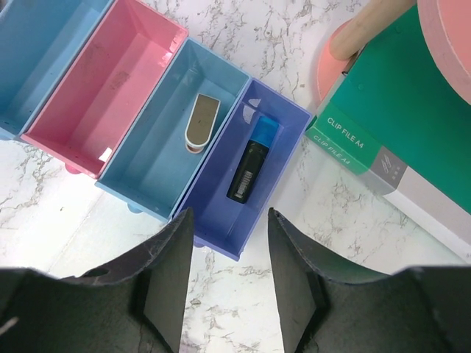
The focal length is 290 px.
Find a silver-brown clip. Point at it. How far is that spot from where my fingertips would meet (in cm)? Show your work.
Where the fingertips would meet: pixel (230, 217), depth ~ 14.9 cm
Silver-brown clip: pixel (202, 121), depth ~ 30.9 cm
Ahead = object depth - fingertip depth = 30.9 - 14.9 = 16.0 cm
Right of the fingertips ~ -3.3 cm
Down from the fingertips ~ -8.0 cm
Distance = sqrt(ahead**2 + right**2 + down**2) = sqrt(16.0**2 + (-3.3)**2 + (-8.0)**2) = 18.2 cm
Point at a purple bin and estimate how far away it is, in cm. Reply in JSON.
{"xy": [220, 220], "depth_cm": 34.6}
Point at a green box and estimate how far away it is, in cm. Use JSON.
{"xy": [383, 111], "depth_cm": 33.6}
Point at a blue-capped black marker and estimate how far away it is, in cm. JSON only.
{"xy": [252, 160], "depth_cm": 33.8}
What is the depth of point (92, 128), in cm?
32.8
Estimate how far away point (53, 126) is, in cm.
28.2
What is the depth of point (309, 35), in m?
0.376
